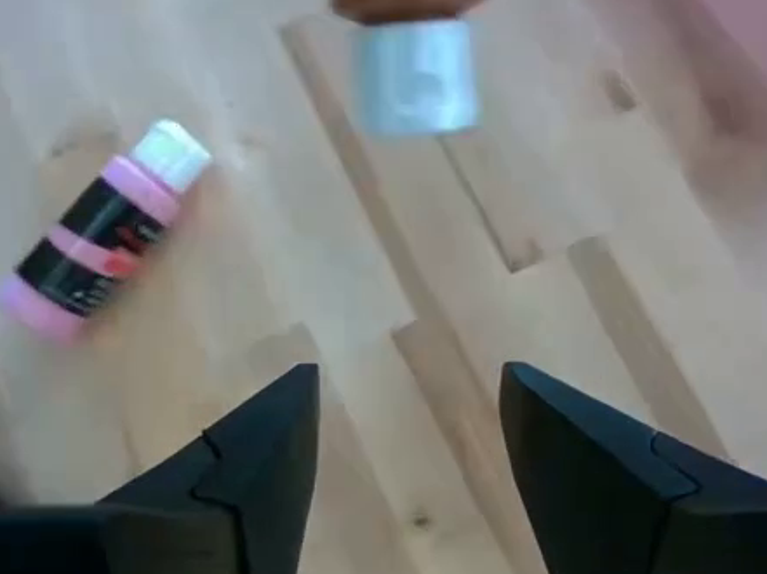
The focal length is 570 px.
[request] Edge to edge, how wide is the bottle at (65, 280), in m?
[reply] 0.032 m
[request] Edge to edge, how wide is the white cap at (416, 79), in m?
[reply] 0.025 m
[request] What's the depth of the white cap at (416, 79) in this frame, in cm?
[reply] 11.4 cm
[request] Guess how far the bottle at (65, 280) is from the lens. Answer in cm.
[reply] 21.9 cm
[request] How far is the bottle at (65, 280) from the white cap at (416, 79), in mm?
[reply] 170 mm
